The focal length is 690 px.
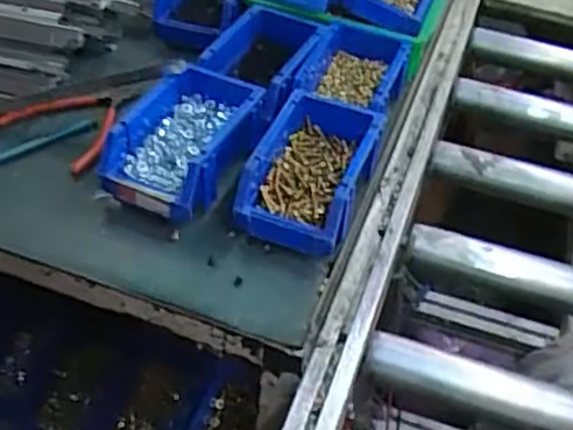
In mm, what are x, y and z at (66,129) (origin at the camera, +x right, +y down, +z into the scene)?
(-239, -94, 769)

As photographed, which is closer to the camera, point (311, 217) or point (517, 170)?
point (311, 217)

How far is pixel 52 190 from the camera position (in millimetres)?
716

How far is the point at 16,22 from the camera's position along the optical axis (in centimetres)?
85.3

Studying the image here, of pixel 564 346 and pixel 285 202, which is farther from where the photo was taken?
pixel 564 346

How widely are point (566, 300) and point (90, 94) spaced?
22.31 inches

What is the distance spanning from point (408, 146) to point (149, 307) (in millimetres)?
365

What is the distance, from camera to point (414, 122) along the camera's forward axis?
2.774 feet

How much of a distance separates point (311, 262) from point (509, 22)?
65.4 centimetres

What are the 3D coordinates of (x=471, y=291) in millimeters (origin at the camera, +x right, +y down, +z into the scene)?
(273, 114, 1014)

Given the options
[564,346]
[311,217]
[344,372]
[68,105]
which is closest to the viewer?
[344,372]

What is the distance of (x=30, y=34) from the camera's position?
33.49 inches

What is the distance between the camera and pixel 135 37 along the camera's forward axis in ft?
3.069

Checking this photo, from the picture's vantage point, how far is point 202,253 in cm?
66.6

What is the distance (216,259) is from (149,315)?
77 mm

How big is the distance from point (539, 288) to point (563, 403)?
142mm

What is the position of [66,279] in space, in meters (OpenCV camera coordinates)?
(-0.196, 0.057, 0.642)

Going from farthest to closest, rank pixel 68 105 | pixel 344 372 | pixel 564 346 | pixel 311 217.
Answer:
1. pixel 564 346
2. pixel 68 105
3. pixel 311 217
4. pixel 344 372

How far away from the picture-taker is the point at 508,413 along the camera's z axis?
61.7cm

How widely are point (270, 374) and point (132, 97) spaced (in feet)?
1.175

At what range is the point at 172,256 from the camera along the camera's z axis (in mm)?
663

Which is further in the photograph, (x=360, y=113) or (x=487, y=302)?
(x=487, y=302)

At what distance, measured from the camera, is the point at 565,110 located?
0.880 m
